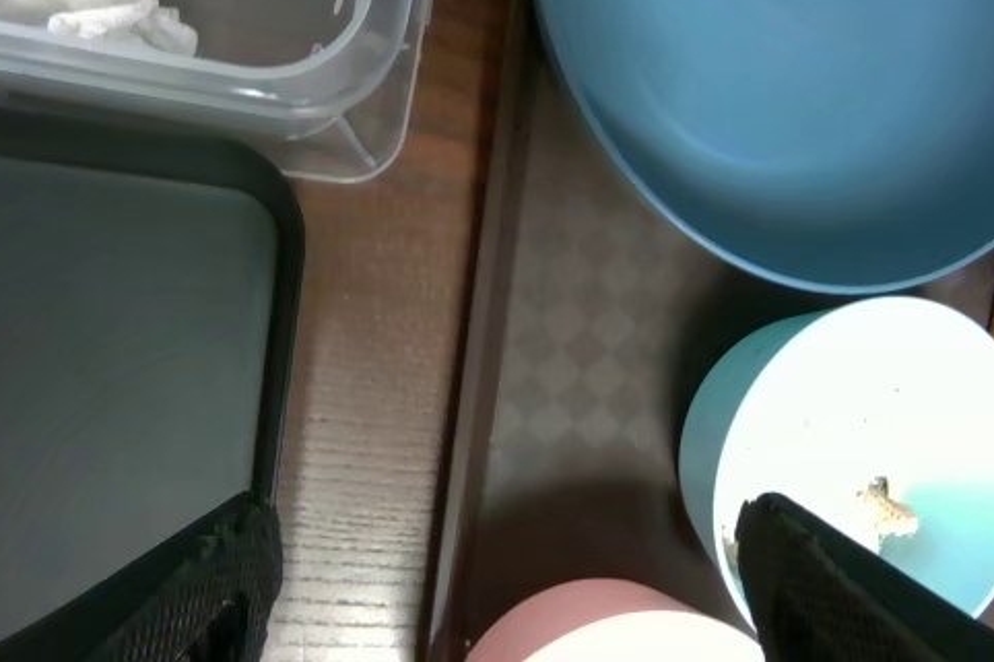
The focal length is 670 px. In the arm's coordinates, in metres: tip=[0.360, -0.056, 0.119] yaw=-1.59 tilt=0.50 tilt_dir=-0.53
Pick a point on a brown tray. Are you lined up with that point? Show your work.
Brown tray: at (611, 308)
Where the gripper would land: (404, 385)
Offset right in the picture: about 0.072 m
Offset up in the picture: about 0.025 m
Picture right, in the arm's axes = (cos(yaw), sin(yaw)) = (cos(-1.59), sin(-1.59)) = (-0.019, -1.000)
Picture up, in the arm's axes = (-sin(yaw), cos(yaw)) = (1.000, -0.019)
Move = offset right * picture right + offset up * picture up = 0.072 * (-0.019, -1.000) + 0.025 * (1.000, -0.019) = (0.024, -0.072) m
Goal = tip + move = (0.360, -0.056) + (0.024, -0.072) = (0.384, -0.128) m
Length of the move = sqrt(0.024^2 + (-0.072)^2) = 0.076 m
Lined up (within 0.02 m)? 0.076 >= 0.02, so no
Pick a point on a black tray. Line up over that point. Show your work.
Black tray: at (75, 250)
Where the gripper would land: (404, 385)
Offset right in the picture: about -0.095 m
Offset up in the picture: about 0.041 m
Picture right, in the arm's axes = (cos(yaw), sin(yaw)) = (cos(-1.59), sin(-1.59)) = (-0.019, -1.000)
Picture up, in the arm's axes = (-sin(yaw), cos(yaw)) = (1.000, -0.019)
Move = offset right * picture right + offset up * picture up = -0.095 * (-0.019, -1.000) + 0.041 * (1.000, -0.019) = (0.043, 0.094) m
Goal = tip + move = (0.360, -0.056) + (0.043, 0.094) = (0.403, 0.038) m
Length of the move = sqrt(0.043^2 + 0.094^2) = 0.103 m
Lined up before the move (within 0.02 m)? 0.103 >= 0.02, so no
